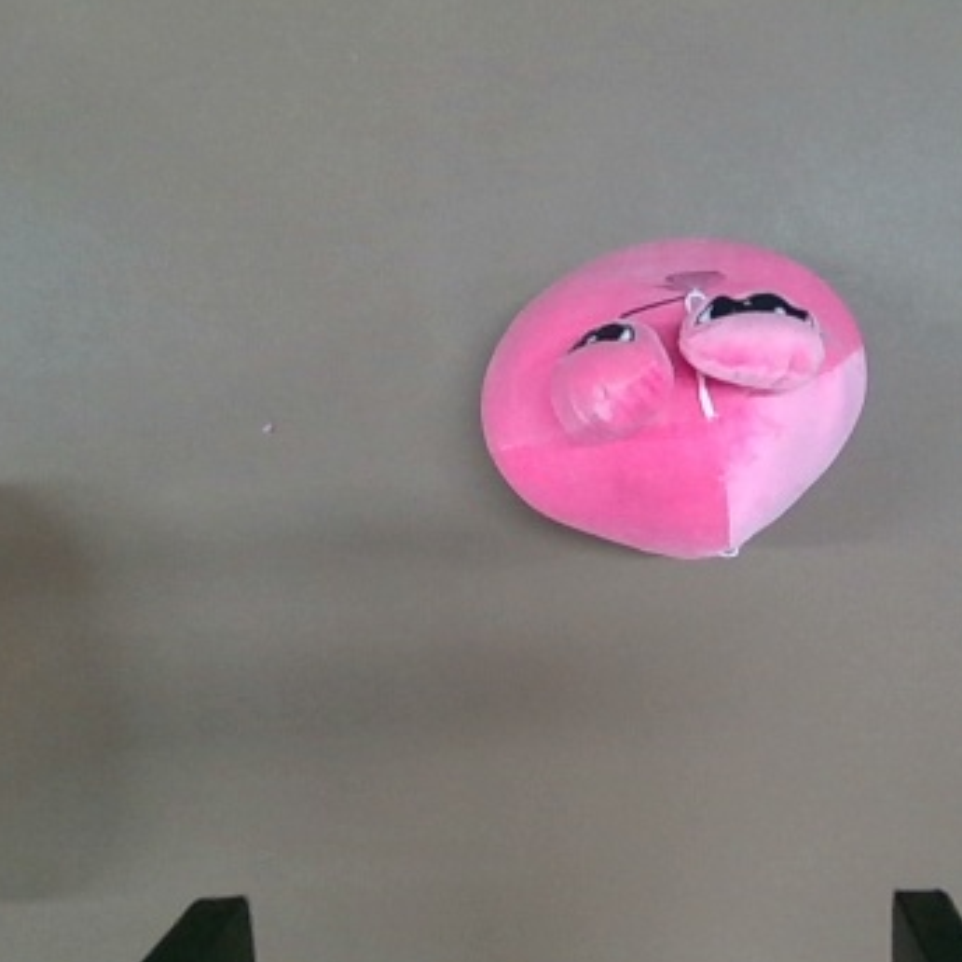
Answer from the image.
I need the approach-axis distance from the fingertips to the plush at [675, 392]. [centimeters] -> Approximately 29.5 centimeters
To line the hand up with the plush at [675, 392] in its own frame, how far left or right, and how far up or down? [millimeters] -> 25 millimeters right / 77 millimeters up
